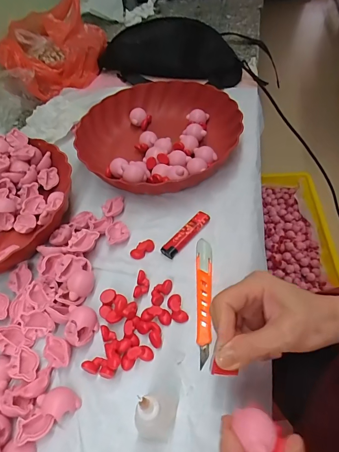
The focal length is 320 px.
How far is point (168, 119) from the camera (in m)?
0.456
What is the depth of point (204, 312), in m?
0.333
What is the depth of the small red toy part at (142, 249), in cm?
38.3
